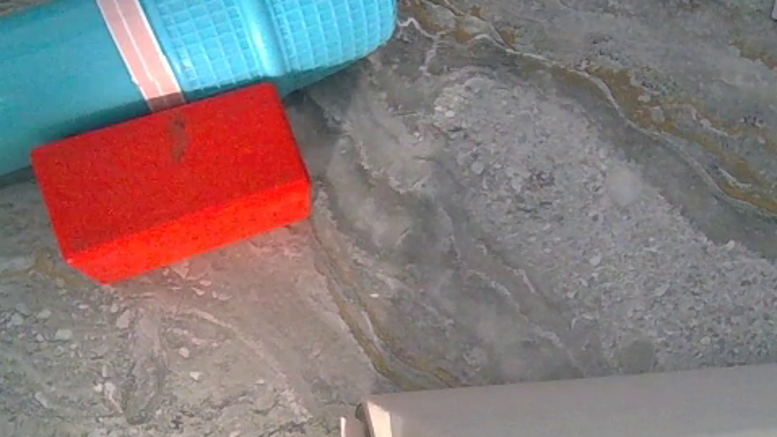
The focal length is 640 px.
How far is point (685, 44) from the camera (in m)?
0.21
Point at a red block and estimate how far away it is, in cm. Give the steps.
Position in the image: (145, 194)
Edges: (53, 222), (294, 144)
Span in pixels = √((294 - 53)² + (222 - 144)²) = 253 px
True span ≈ 5.9 cm
Distance = focal length × true span / span in pixels = 640 × 5.9 / 253 = 14.9 cm
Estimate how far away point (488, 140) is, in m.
0.20
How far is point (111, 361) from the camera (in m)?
0.17
